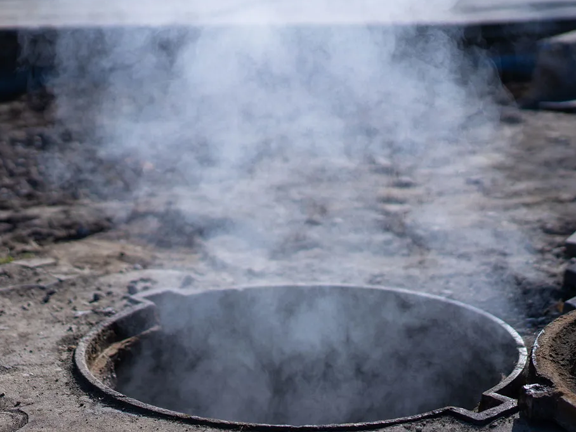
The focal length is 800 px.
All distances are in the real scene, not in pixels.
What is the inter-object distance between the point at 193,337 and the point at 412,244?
1.65m

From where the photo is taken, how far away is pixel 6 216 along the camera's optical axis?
5730mm

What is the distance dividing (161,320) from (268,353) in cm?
64

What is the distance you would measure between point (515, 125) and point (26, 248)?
15.4 ft

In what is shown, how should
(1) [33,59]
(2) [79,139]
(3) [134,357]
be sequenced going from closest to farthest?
1. (3) [134,357]
2. (2) [79,139]
3. (1) [33,59]

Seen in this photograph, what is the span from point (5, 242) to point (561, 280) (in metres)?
3.44

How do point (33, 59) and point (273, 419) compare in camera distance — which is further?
point (33, 59)

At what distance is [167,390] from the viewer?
154 inches

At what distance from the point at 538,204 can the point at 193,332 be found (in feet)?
8.94

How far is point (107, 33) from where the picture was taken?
356 inches

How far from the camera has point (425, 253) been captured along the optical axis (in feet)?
15.6

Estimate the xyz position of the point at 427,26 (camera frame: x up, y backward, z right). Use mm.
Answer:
(2171, -9155, 1602)

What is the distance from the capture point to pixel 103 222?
555 cm

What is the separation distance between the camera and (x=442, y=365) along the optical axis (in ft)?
12.6

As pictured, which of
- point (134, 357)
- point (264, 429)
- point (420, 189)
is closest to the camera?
point (264, 429)

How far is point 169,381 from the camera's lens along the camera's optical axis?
3903 mm

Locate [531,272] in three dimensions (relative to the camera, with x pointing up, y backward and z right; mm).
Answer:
(-313, -4393, 1352)

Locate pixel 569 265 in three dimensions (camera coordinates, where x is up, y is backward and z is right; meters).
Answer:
(-0.27, -4.25, 1.51)

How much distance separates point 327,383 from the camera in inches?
166

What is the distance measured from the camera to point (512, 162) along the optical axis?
6.46 metres

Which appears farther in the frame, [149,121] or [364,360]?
[149,121]

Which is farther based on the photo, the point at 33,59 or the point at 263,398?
the point at 33,59

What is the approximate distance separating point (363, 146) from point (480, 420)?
16.0 feet
